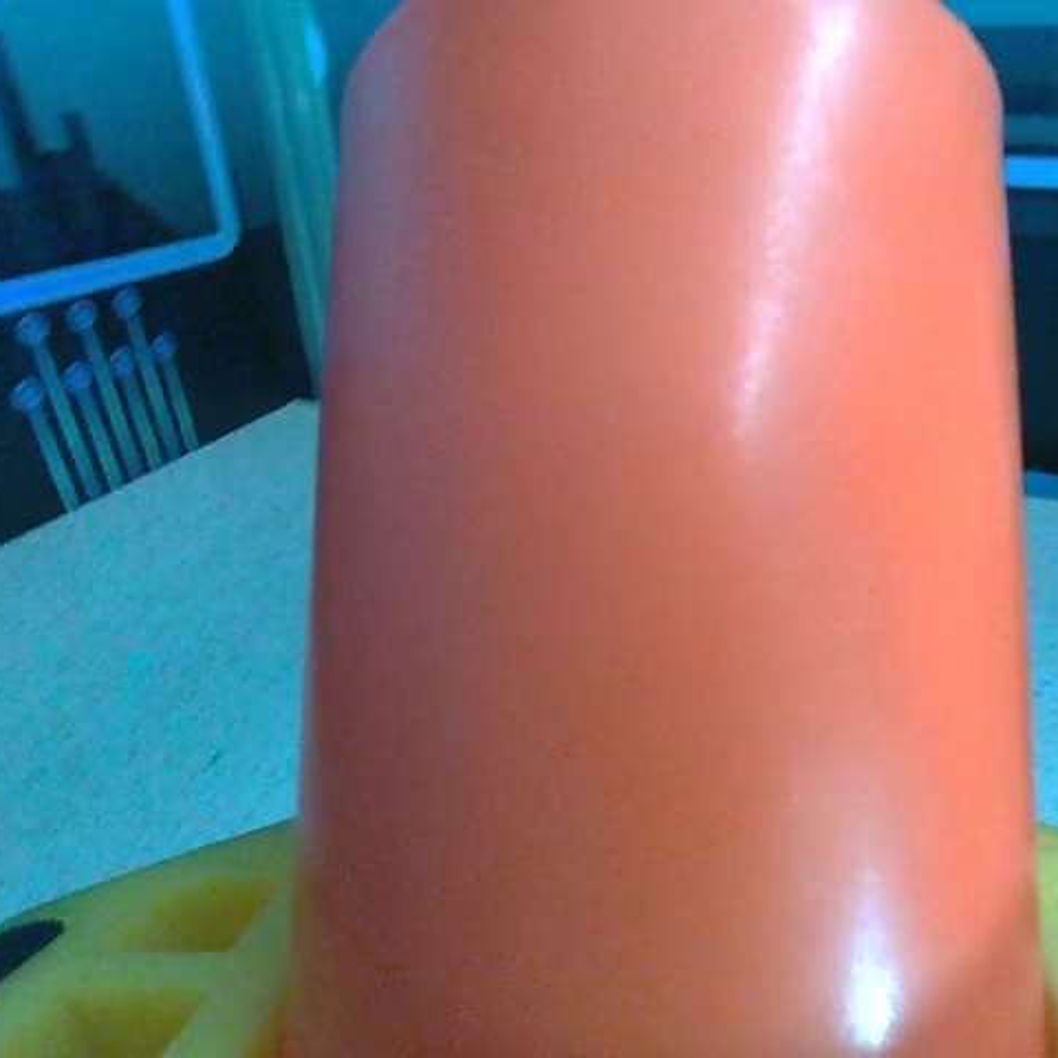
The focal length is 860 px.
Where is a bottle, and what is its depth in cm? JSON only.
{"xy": [657, 552], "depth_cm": 5.1}
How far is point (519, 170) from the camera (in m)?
0.055
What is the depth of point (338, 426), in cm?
6.1
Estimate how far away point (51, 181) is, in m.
0.558
